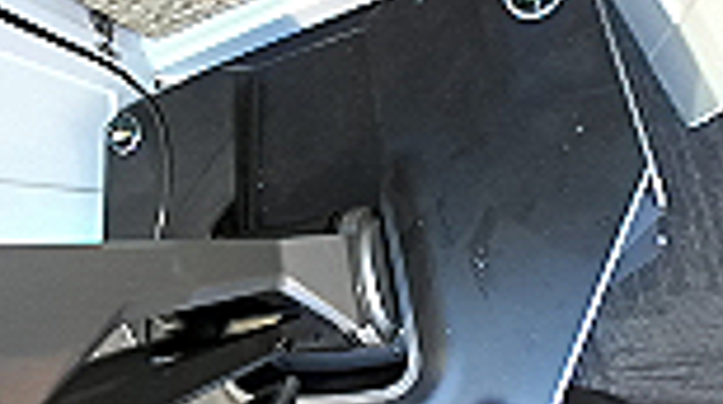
What's the z-distance of the spot at (x=157, y=129) from the camera?
(a) 56.5 centimetres (b) 28.6 centimetres
Answer: a
The spot at (x=424, y=284) — depth?
(a) 121.7 centimetres (b) 83.9 centimetres (c) 39.9 centimetres (d) 57.9 centimetres
Answer: c
What's the distance to the spot at (x=82, y=143) from the camera position?
(a) 39.1 centimetres (b) 107.0 centimetres (c) 64.7 centimetres
Answer: c
Estimate the camera's range to the spot at (x=223, y=279).
(a) 5.7 centimetres (b) 20.9 centimetres (c) 40.1 centimetres (d) 10.9 centimetres
Answer: b
